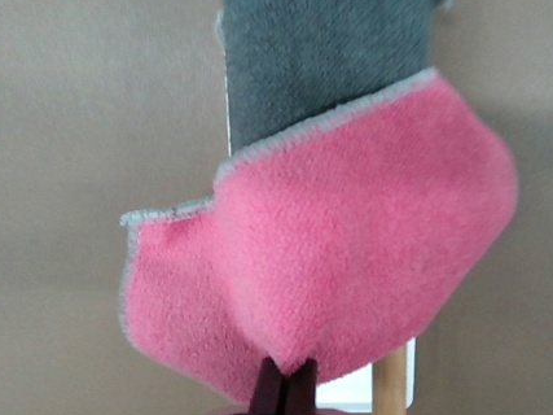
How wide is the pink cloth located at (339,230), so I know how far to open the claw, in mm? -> Looks like 81 millimetres.
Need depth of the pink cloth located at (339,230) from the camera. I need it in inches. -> That's 6.3 inches.
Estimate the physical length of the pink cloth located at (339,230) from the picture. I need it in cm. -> Looks like 15.4 centimetres.
